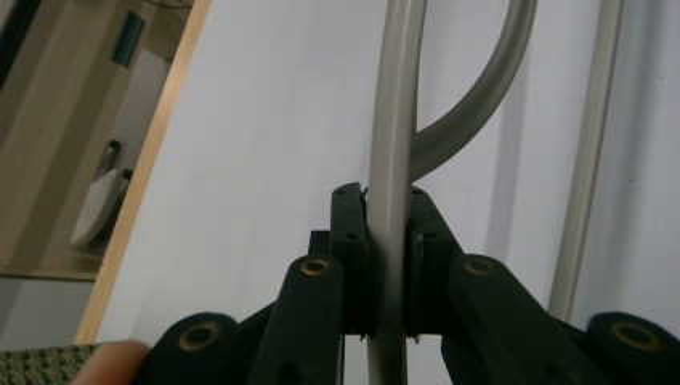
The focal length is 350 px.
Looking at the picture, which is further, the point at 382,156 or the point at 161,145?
the point at 161,145

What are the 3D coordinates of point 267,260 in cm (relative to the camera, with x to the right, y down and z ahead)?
(-5.8, 5.4, 27.5)

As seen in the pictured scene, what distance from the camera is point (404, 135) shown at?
0.08m

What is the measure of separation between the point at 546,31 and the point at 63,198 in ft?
4.79

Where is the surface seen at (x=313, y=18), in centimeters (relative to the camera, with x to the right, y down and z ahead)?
(-2.6, -16.5, 33.0)

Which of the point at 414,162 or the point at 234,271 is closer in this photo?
the point at 414,162

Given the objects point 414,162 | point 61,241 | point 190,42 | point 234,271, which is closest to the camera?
point 414,162

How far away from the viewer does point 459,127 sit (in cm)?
10.7

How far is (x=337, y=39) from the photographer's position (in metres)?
0.30

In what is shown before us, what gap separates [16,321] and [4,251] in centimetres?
22.6

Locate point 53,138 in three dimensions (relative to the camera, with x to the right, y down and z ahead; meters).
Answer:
(-0.961, -0.179, 1.156)

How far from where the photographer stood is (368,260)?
3.15 inches

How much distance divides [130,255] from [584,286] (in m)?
0.42

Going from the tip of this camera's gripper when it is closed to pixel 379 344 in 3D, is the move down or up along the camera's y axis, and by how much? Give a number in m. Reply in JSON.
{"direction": "down", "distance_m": 0.028}

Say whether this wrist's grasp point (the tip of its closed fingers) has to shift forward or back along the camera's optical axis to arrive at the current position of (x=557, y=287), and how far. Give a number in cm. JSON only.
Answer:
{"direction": "forward", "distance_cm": 5.2}

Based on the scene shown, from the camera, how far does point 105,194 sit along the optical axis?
1643 millimetres

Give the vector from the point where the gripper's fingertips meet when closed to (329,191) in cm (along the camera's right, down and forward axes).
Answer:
(-1.8, -0.8, 14.7)

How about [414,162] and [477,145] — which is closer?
[414,162]

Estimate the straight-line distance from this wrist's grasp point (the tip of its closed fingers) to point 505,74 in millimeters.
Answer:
65

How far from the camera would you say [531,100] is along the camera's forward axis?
0.20 m

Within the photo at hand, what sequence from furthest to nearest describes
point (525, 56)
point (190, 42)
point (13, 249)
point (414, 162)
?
1. point (13, 249)
2. point (190, 42)
3. point (525, 56)
4. point (414, 162)

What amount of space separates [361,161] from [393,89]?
173mm

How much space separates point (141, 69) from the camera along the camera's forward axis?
6.819ft

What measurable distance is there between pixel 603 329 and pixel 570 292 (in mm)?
125

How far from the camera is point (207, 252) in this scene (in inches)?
12.54

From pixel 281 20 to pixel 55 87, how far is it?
1.21 meters

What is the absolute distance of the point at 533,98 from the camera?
197mm
